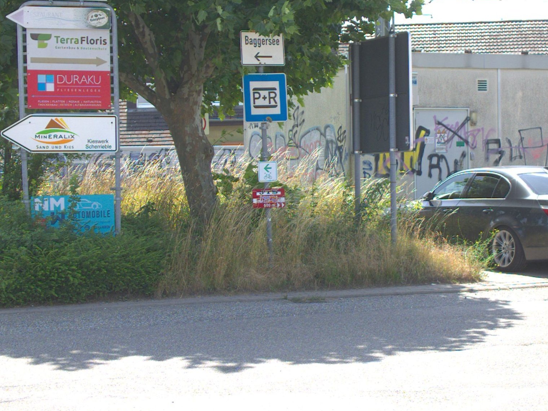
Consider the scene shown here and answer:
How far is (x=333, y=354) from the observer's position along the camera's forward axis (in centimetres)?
1027

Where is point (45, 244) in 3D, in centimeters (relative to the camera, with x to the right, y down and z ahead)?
(-256, 43, 1381)

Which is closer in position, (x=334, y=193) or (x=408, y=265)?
(x=408, y=265)

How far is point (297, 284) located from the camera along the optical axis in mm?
14582

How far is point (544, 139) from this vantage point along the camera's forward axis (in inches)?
960

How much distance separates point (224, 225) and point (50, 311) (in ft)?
8.20

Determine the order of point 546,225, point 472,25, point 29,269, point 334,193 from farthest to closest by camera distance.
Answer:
point 472,25 > point 334,193 > point 546,225 > point 29,269

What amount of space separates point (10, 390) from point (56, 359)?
133 centimetres

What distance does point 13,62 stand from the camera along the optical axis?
53.5ft

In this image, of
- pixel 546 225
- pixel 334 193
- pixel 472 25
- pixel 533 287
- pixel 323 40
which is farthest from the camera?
pixel 472 25

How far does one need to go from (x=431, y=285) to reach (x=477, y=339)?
384 centimetres

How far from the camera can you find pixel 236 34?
15959 mm

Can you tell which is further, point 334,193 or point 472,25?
point 472,25

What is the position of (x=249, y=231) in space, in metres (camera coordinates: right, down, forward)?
(-0.28, 0.31, 14.63)

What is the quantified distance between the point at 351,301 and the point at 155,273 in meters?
2.20

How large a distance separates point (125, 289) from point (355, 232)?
343cm

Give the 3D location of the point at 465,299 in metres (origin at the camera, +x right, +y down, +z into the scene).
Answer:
(2.17, 1.06, 14.12)

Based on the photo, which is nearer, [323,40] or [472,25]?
[323,40]

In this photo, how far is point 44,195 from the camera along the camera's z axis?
21.0 meters

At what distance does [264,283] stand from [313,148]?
37.4 feet

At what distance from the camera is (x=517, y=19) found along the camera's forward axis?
67.9m

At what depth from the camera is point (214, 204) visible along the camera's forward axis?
55.8ft

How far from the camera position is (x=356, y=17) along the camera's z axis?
15.0 metres
